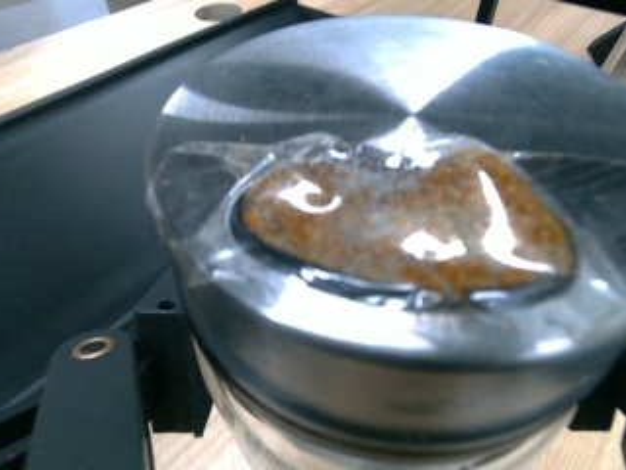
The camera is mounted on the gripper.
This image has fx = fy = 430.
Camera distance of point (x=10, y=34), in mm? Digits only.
1776

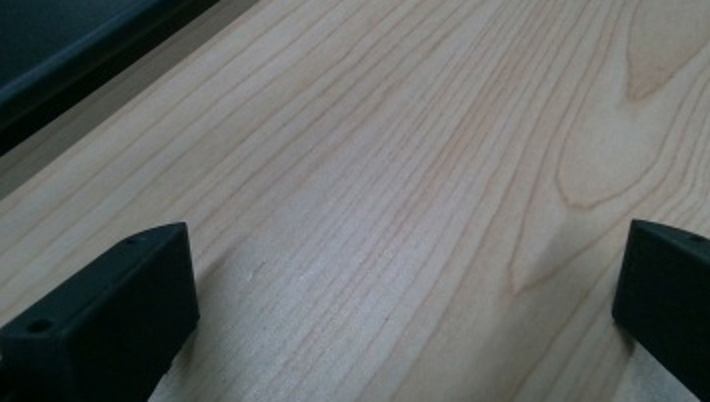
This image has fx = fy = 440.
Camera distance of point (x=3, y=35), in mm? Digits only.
177

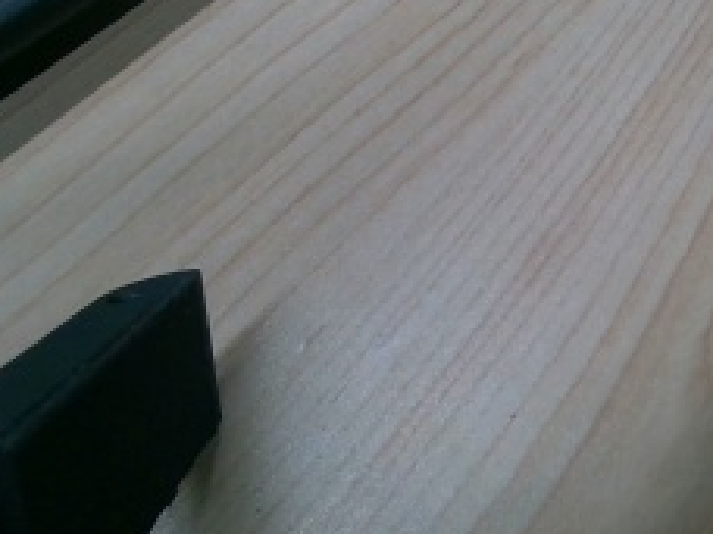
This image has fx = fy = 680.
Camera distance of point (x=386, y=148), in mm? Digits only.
159

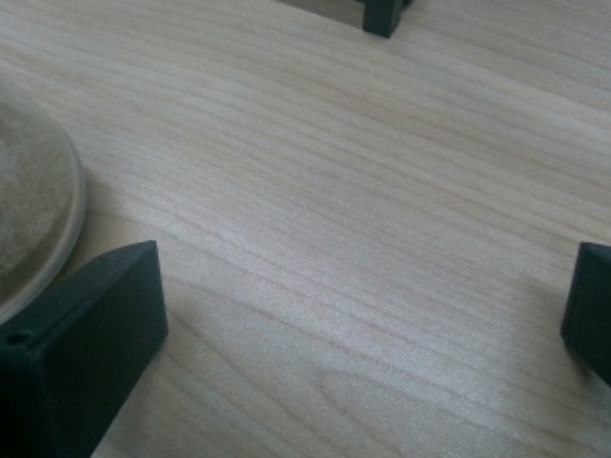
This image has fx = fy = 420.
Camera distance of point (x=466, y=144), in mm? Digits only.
164

